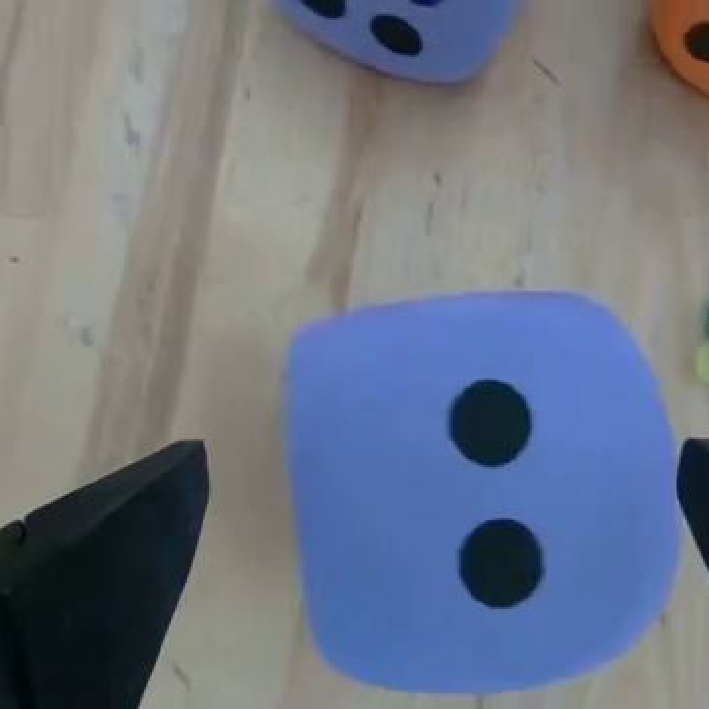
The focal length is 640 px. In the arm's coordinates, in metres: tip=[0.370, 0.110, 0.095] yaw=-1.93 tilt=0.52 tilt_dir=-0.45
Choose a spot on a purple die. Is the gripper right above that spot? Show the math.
Purple die: pixel (426, 40)
Where the gripper would land: (399, 462)
Gap right in the picture ~ 0.005 m
Gap up in the picture ~ 0.120 m
Picture right, in the arm's axes = (cos(yaw), sin(yaw)) = (cos(-1.93), sin(-1.93)) = (-0.352, -0.936)
Picture up, in the arm's axes = (-sin(yaw), cos(yaw)) = (0.936, -0.352)
Move = gap right * picture right + gap up * picture up = 0.005 * (-0.352, -0.936) + 0.120 * (0.936, -0.352) = (0.111, -0.047) m
Target = tip + move = (0.370, 0.110) + (0.111, -0.047) = (0.481, 0.063) m
Length of the move = sqrt(0.111**2 + (-0.047)**2) = 0.121 m
Lined up (within 0.02 m)? 0.121 >= 0.02, so no
